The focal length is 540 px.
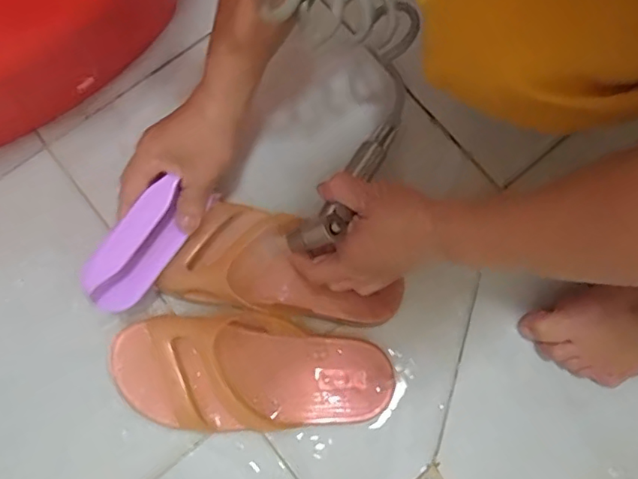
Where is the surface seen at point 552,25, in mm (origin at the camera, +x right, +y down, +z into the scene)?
(117, -108, 270)

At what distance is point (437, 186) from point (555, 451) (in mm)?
255

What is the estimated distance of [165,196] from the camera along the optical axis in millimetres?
412

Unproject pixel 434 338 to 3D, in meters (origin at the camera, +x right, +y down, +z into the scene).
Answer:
(0.101, 0.087, 0.471)

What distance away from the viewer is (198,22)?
53.4cm

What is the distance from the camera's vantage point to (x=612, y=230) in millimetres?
277

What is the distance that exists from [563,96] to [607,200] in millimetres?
60

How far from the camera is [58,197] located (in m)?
0.487

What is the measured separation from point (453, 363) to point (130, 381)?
274 mm

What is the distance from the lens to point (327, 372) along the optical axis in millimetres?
449

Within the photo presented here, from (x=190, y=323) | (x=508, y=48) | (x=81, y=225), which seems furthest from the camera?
(x=81, y=225)

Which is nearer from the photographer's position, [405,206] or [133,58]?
[405,206]

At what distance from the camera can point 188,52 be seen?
0.528 metres

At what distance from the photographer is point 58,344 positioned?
459mm

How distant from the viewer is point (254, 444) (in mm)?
451

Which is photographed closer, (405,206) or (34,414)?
(405,206)

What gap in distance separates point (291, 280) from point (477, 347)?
186 mm

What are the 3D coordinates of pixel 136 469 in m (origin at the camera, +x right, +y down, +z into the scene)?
(-0.149, 0.188, 0.440)

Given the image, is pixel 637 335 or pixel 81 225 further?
pixel 81 225

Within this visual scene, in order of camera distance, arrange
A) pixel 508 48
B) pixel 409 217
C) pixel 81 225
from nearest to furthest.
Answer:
pixel 508 48
pixel 409 217
pixel 81 225

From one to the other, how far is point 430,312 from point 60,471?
333mm

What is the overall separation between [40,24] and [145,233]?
0.631 feet

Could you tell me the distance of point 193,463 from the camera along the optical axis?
0.445 meters
